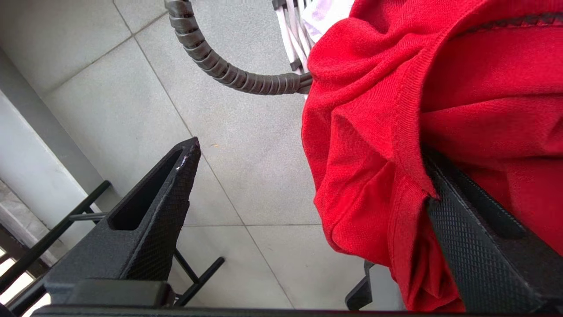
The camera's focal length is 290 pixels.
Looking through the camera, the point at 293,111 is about twenty-four inches away.
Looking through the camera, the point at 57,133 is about forty-one inches away.
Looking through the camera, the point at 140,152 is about thirty-seven inches away.
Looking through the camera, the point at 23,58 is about thirty-five inches away.
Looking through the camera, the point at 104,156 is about forty-one inches away.
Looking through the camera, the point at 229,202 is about thirty-five inches away.
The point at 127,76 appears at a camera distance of thirty inches.
